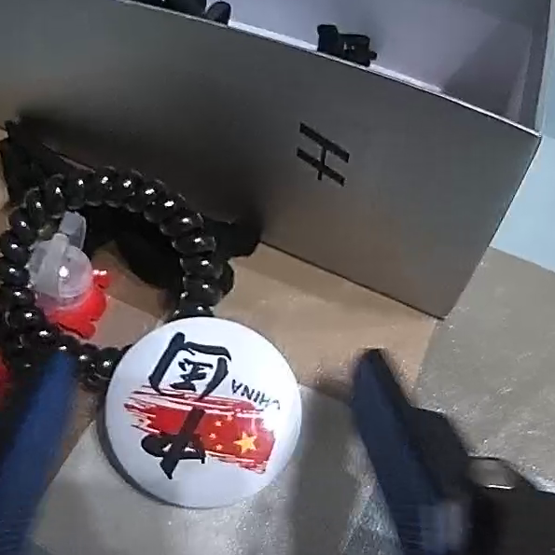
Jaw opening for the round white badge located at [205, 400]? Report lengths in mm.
Approx. 42 mm.
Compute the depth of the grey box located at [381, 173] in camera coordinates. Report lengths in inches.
Approx. 4.6 in.
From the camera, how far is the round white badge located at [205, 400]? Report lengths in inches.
Approx. 4.6 in.
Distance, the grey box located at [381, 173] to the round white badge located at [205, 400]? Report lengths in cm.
Approx. 6.1 cm.
